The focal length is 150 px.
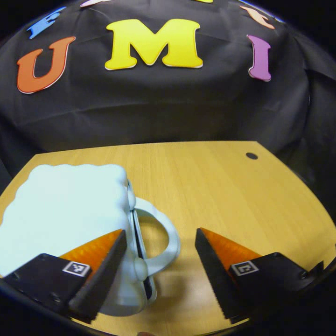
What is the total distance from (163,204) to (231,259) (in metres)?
0.237

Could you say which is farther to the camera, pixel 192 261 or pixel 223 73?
pixel 223 73

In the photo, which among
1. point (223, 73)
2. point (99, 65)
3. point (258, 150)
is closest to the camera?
point (99, 65)

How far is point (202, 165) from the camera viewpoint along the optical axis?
0.439m

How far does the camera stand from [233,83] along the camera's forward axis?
0.427 meters

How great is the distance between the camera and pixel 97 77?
36.0 centimetres

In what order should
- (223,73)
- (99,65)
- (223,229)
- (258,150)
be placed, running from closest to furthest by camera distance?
(223,229), (99,65), (223,73), (258,150)

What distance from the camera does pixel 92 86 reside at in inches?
14.80

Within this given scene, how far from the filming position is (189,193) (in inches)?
13.44

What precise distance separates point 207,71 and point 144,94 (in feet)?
0.778

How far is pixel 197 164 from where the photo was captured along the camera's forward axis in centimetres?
44.6

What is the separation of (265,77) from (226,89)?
224mm

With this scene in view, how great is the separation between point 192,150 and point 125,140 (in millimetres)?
247

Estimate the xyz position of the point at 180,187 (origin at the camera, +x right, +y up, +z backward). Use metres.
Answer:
(0.031, -0.055, -0.356)

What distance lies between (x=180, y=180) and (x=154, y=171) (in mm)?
81

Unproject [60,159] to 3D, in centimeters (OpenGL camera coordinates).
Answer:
(-40.9, 3.7, -45.2)

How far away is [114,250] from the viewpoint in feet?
0.318

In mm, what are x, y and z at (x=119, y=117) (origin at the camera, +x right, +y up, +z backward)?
(-167, 201, -468)

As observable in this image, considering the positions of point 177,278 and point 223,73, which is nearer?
point 177,278

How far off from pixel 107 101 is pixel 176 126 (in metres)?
0.270

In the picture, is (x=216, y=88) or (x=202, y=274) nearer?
(x=202, y=274)

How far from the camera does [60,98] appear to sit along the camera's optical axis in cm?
37.0

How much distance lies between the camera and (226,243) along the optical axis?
0.106 meters
